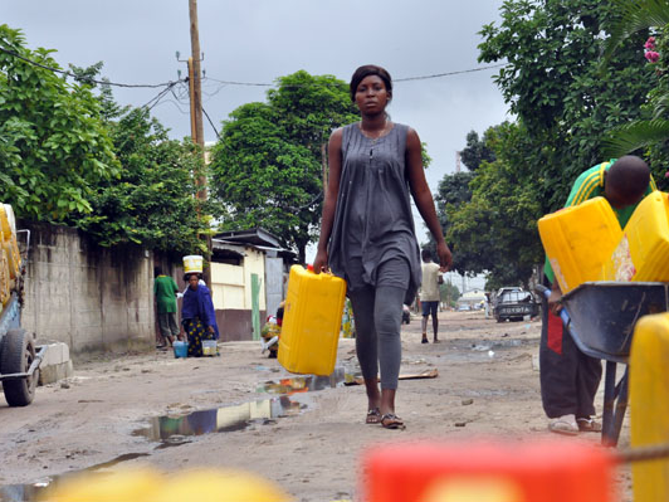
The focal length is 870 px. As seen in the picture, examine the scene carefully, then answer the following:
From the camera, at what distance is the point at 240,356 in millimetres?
15458

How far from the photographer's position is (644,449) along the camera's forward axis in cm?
106

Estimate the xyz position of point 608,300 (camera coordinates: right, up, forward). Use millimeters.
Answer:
(1089, -195, 3468)

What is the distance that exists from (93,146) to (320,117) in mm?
31607

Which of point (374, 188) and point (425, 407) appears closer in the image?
point (374, 188)

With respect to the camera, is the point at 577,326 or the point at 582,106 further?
the point at 582,106

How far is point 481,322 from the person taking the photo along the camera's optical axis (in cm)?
4152

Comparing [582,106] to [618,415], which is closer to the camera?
[618,415]

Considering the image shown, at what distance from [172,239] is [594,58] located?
9.91 metres

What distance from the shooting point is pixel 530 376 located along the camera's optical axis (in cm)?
917

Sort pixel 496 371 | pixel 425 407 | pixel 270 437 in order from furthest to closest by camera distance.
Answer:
pixel 496 371 → pixel 425 407 → pixel 270 437

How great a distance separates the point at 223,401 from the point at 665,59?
6.91m

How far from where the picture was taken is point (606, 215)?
3.78 meters

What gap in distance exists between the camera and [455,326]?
3523 cm

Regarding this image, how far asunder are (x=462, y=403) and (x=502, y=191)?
36291 mm

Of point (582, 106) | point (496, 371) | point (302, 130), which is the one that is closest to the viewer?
point (496, 371)

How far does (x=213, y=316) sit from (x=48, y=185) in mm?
4463

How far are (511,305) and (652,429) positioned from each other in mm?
36997

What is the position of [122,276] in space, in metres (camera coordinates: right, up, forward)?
(-4.58, -0.54, 18.93)

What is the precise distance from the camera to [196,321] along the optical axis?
16.5 m

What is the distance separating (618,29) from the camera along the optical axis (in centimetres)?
1044

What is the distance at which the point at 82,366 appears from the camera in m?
14.9

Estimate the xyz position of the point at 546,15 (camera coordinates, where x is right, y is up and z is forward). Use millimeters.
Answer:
(4493, 4987, 18481)
